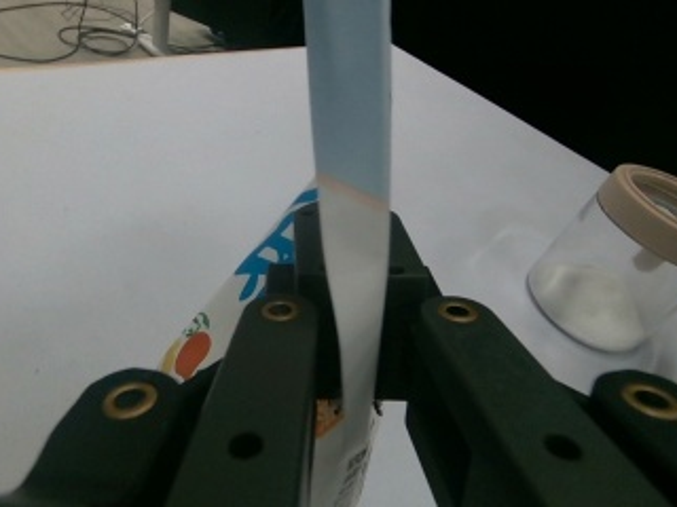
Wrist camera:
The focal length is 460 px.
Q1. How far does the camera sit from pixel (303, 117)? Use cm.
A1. I'd estimate 40.7 cm.

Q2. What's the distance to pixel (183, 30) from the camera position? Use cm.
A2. Looks like 205.9 cm.

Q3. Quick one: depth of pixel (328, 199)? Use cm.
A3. Somewhere near 8.8 cm.

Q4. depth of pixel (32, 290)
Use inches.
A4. Around 7.9 in.

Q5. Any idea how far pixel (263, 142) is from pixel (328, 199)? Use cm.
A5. Roughly 28.4 cm in a straight line.

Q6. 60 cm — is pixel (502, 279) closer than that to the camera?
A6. yes

